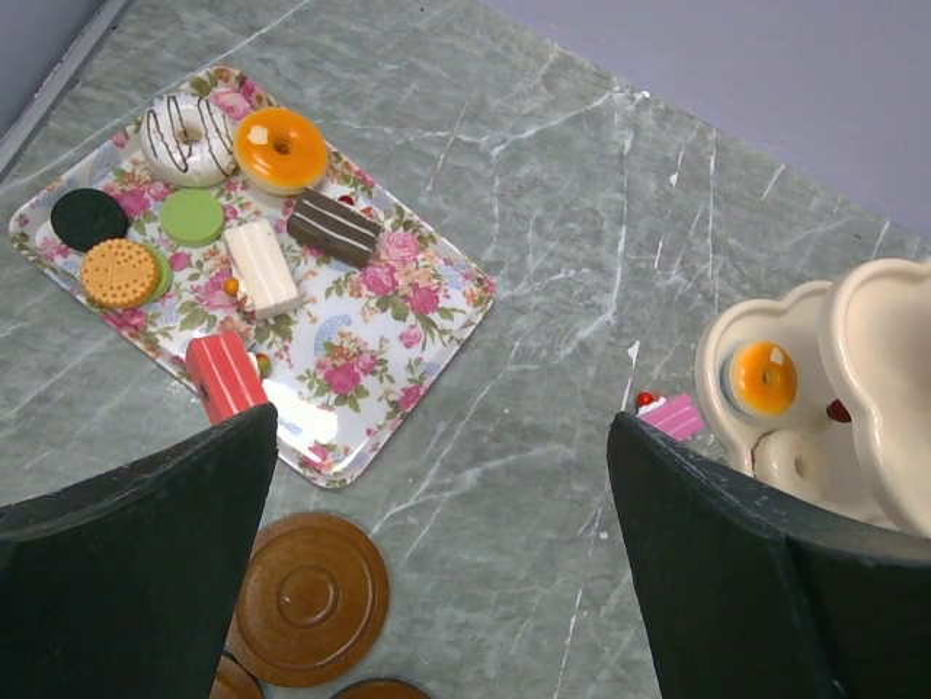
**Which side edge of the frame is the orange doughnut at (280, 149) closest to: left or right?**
left

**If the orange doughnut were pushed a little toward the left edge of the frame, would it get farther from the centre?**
yes

